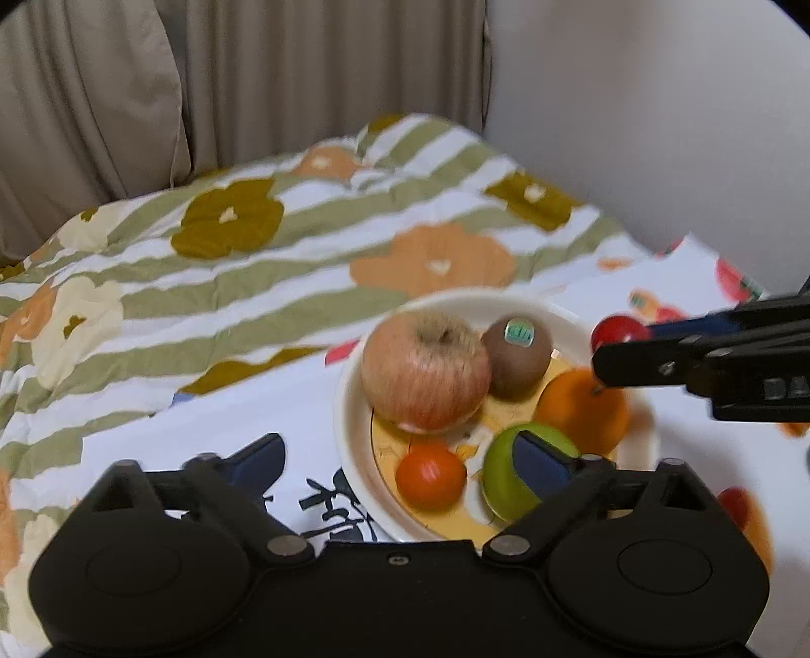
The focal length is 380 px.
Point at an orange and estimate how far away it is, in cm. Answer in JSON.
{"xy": [592, 414], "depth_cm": 18.8}
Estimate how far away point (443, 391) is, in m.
0.183
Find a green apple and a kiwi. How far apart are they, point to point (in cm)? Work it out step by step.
Green apple: pixel (507, 496), depth: about 16.2 cm
Kiwi: pixel (519, 345), depth: about 22.6 cm
Difference in the image plane: about 7.5 cm
Depth difference = 22.6 - 16.2 = 6.4 cm
Straight-line distance = sqrt(difference in the image plane^2 + depth difference^2) = sqrt(7.5^2 + 6.4^2) = 9.9 cm
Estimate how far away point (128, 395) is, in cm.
46.5
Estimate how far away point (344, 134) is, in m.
1.113
